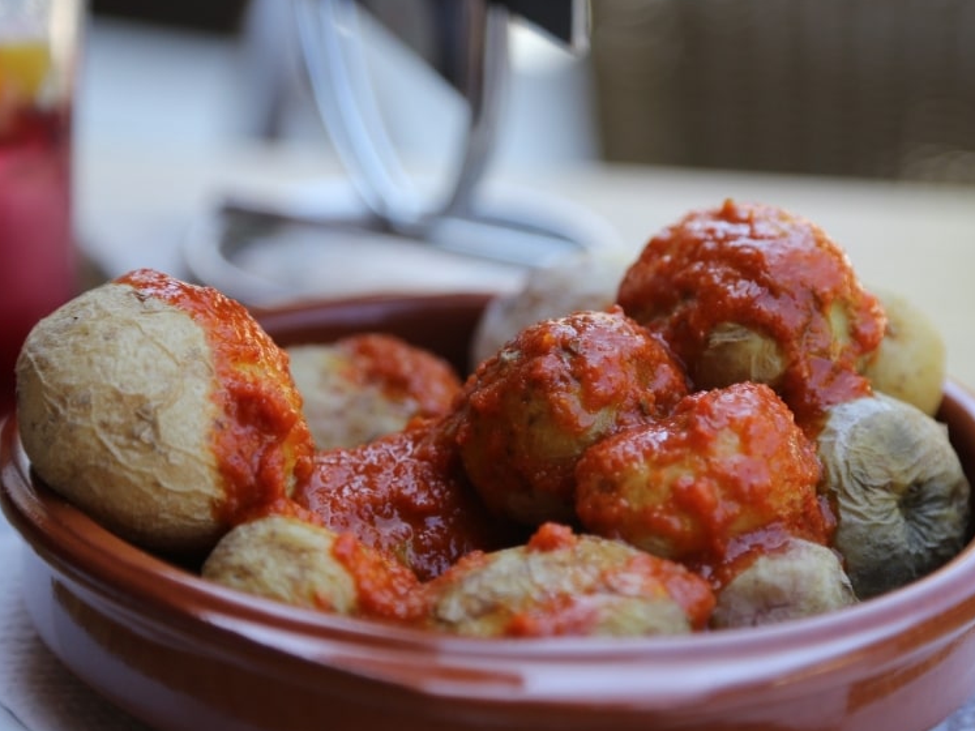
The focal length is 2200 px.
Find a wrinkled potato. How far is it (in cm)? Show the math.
Location: (159, 410)
Edges: (30, 334), (290, 487)
Size in the image = √((290 − 30)² + (487 − 334)²) = 302 px
Physical size ≈ 5.0 cm
Depth = focal length × physical size / size in the image = 2200 × 5.0 / 302 = 36.4 cm
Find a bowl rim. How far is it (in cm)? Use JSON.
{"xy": [572, 661], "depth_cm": 32.1}
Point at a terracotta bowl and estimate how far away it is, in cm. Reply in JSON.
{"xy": [525, 689], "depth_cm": 31.9}
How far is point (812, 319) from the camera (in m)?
0.392
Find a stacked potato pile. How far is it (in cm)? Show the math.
Location: (533, 449)
Edges: (25, 443), (948, 443)
Size in the image = 948 − 25 = 923 px
Physical size ≈ 15.6 cm
Depth = focal length × physical size / size in the image = 2200 × 15.6 / 923 = 37.2 cm
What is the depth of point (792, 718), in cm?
33.4
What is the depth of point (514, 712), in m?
0.319
